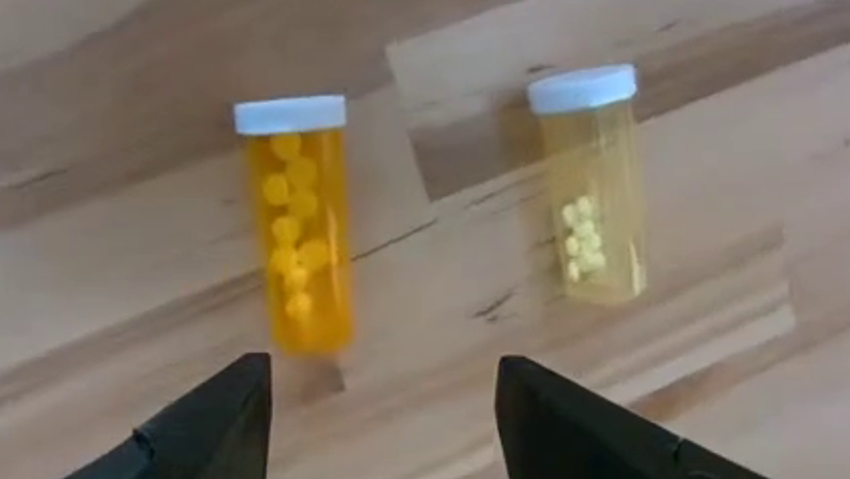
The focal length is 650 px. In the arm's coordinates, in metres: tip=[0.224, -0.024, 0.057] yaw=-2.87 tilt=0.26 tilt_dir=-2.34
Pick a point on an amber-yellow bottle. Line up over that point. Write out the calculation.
Amber-yellow bottle: pixel (293, 229)
Spot straight below the gripper: (323, 298)
Offset right in the image ~ -0.007 m
Offset up in the image ~ 0.019 m
Image right, in the arm's axes = (cos(yaw), sin(yaw)) = (cos(-2.87), sin(-2.87)) = (-0.963, -0.268)
Image up, in the arm's axes = (-sin(yaw), cos(yaw)) = (0.268, -0.963)
Move = offset right * image right + offset up * image up = -0.007 * (-0.963, -0.268) + 0.019 * (0.268, -0.963) = (0.012, -0.016) m
New position = tip + move = (0.224, -0.024) + (0.012, -0.016) = (0.236, -0.040) m
Length of the move = sqrt(0.012**2 + (-0.016)**2) = 0.02000 m
Lined up already (within 0.02 m)? 0.02000 >= 0.02, so no
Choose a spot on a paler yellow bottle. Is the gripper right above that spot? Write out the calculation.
Paler yellow bottle: pixel (588, 187)
Spot straight below the gripper: (323, 298)
Offset right in the image ~ 0.080 m
Offset up in the image ~ 0.026 m
Image right, in the arm's axes = (cos(yaw), sin(yaw)) = (cos(-2.87), sin(-2.87)) = (-0.963, -0.268)
Image up, in the arm's axes = (-sin(yaw), cos(yaw)) = (0.268, -0.963)
Move = offset right * image right + offset up * image up = 0.080 * (-0.963, -0.268) + 0.026 * (0.268, -0.963) = (-0.070, -0.046) m
New position = tip + move = (0.224, -0.024) + (-0.070, -0.046) = (0.154, -0.070) m
Length of the move = sqrt((-0.070)**2 + (-0.046)**2) = 0.084 m
Lined up (within 0.02 m)? 0.084 >= 0.02, so no
